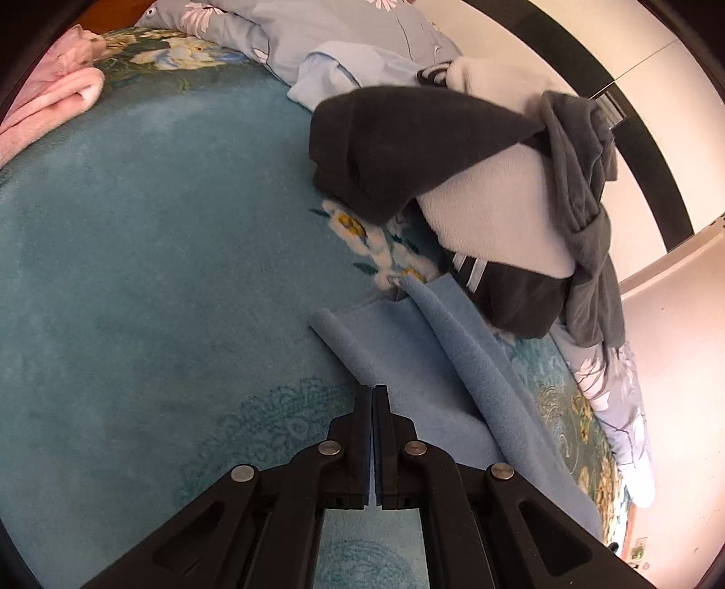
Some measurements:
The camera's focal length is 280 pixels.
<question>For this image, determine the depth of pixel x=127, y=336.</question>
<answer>Roughly 9.2 cm.</answer>
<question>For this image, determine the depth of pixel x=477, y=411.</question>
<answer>Roughly 16.9 cm.</answer>
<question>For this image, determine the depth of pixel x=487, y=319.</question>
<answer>Roughly 23.4 cm.</answer>
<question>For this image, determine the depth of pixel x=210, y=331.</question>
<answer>Roughly 11.7 cm.</answer>
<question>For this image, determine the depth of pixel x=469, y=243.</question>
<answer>Roughly 19.7 cm.</answer>
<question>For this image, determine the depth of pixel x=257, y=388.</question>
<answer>Roughly 11.9 cm.</answer>
